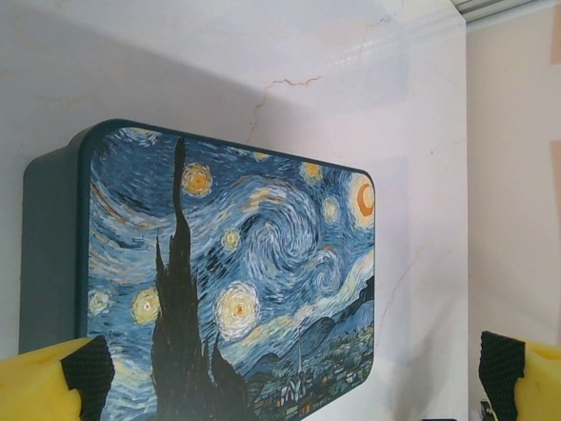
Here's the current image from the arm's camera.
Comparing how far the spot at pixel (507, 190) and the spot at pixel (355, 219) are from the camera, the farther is the spot at pixel (507, 190).
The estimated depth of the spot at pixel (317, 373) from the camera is 7.4 in.
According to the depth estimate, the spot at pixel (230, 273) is 5.8 in from the camera.
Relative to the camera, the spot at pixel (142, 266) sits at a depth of 4.8 in.
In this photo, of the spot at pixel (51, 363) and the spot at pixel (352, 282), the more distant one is the spot at pixel (352, 282).
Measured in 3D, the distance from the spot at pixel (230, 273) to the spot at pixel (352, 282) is 3.6 in.
